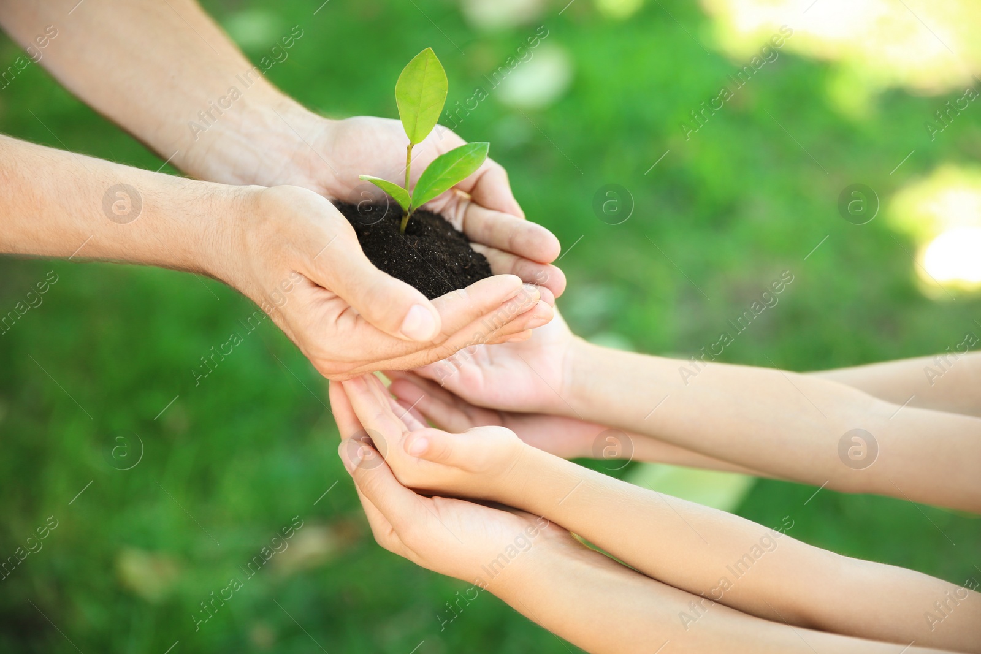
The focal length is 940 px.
Question: Find the distance between the green seedling and the camera. Answer in a sentence.
Answer: Looking through the camera, the green seedling is about 48.8 centimetres away.

Question: need width of the green seedling
Answer in a sentence.
Answer: A gripper closing on the green seedling needs an opening of about 6.9 centimetres.

